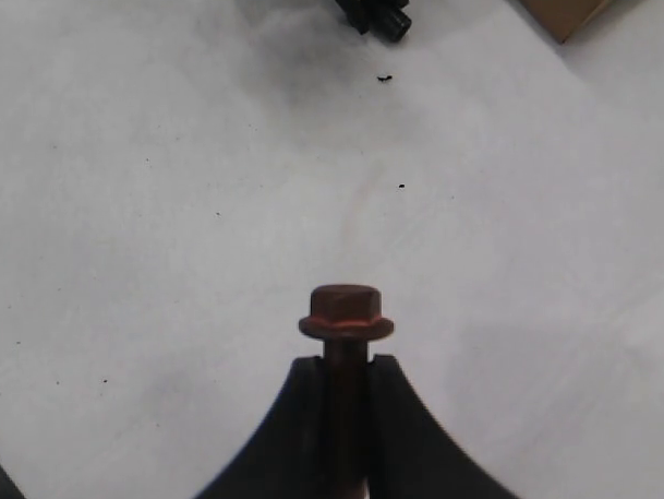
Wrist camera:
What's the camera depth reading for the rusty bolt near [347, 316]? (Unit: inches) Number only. 4.0
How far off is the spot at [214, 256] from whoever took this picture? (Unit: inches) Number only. 12.1
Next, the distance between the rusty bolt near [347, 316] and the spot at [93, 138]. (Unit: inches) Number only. 10.3
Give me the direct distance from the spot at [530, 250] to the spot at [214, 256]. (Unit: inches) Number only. 7.6
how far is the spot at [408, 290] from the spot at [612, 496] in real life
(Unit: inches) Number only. 6.5
